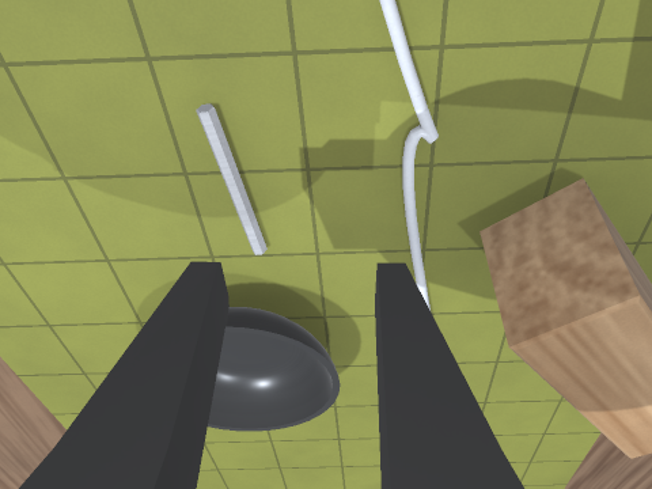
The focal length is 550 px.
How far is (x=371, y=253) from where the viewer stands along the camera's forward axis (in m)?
0.201

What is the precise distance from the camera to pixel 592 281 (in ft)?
0.492

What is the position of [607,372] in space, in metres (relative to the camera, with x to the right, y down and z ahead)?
(0.087, 0.039, 0.164)

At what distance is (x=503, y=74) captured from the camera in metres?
0.148

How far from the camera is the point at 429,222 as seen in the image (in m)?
0.189

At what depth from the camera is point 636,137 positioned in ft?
0.532

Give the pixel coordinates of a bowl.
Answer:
[270, 374]

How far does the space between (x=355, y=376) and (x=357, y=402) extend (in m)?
0.026

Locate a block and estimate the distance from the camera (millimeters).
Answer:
(598, 325), 146 millimeters

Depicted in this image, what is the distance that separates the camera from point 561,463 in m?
0.336

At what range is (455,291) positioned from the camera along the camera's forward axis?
21.6 cm

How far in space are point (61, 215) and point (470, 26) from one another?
0.476ft

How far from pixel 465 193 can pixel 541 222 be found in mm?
26

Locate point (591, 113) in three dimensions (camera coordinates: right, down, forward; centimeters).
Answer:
(7.8, -3.8, 15.6)

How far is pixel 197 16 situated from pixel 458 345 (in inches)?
6.82

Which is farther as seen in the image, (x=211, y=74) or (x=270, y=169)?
(x=270, y=169)

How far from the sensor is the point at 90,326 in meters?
0.237
